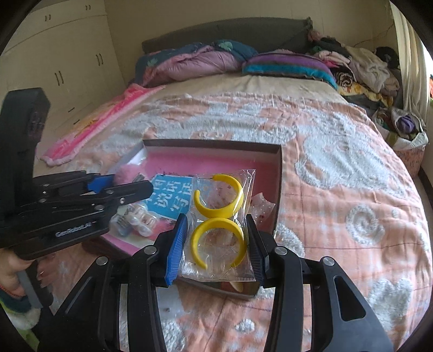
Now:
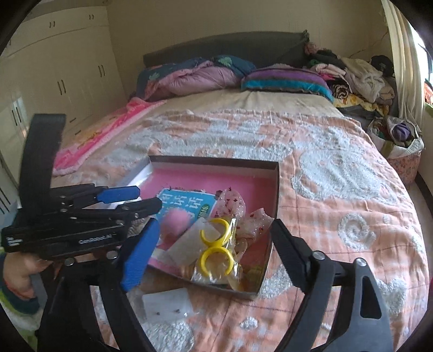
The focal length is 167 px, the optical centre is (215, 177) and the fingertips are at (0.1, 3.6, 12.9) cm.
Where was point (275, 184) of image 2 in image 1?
[277, 169]
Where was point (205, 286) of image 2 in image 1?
[196, 285]
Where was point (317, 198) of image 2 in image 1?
[323, 185]
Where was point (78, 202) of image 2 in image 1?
[64, 191]
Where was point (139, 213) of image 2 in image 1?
[126, 198]
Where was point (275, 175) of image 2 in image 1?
[277, 159]
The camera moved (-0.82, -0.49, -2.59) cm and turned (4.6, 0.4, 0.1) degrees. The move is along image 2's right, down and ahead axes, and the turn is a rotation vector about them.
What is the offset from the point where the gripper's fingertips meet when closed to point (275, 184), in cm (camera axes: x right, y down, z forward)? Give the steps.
Match in image 1: (277, 169)
Lens distortion: small
Corrected for the turn = (277, 169) rotated by (-4.6, -0.4, -0.1) degrees = (276, 182)
Disparity in y = 182 − 184 = -2 px, too small to triangulate
Depth by eye ≈ 27.5 cm
Right of the camera ≈ 10.4 cm
Down from the camera ≈ 1.3 cm
From the fingertips = (right, down, depth) − fingertips = (10.4, 1.3, 27.5) − (0.1, 3.6, 12.9) = (10.3, -2.3, 14.6) cm
If I closed now, would that point be between the fingertips? no
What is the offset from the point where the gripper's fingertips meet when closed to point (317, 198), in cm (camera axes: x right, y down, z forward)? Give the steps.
Match in image 1: (323, 185)
Lens distortion: too large to triangulate
Depth by eye ≈ 24.6 cm
Right of the camera ≈ 17.6 cm
Down from the camera ≈ 3.6 cm
From the fingertips = (right, down, depth) − fingertips = (17.6, 3.6, 24.6) − (0.1, 3.6, 12.9) = (17.5, 0.0, 11.7) cm
If I closed now, would that point be between the fingertips? no
